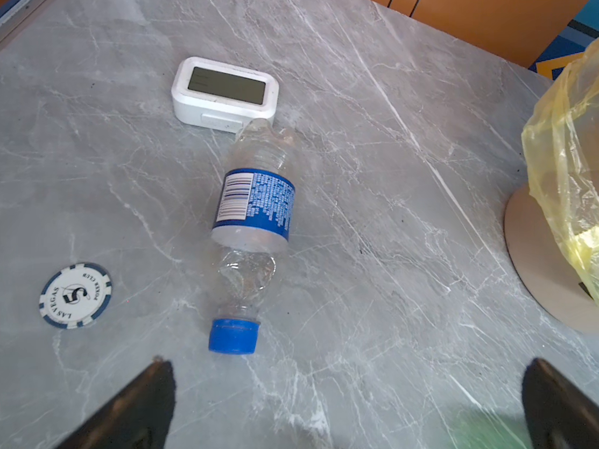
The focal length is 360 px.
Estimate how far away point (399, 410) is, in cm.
27.1
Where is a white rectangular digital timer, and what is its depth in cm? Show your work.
Pixel: (225, 95)
Edge pixels: (217, 128), (231, 64)
Size in pixels = sqrt((231 - 217)^2 + (128 - 64)^2) = 66 px
True size ≈ 5.9 cm
Distance = focal length * true size / size in pixels = 360 * 5.9 / 66 = 32.2 cm
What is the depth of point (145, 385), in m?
0.083
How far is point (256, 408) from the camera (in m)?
0.246
